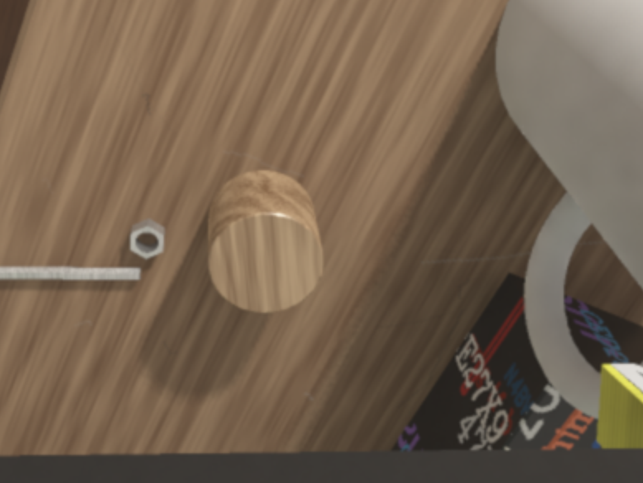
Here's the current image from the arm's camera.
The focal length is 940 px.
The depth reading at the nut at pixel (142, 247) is 279 mm.
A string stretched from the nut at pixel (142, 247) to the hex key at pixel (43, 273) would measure 31 mm.
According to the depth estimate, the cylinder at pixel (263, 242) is 253 mm from the camera.
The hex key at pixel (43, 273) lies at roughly 279 mm from the camera.
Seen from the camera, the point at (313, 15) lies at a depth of 253 mm.
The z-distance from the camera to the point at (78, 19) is 246 mm.
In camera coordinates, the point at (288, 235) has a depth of 253 mm.
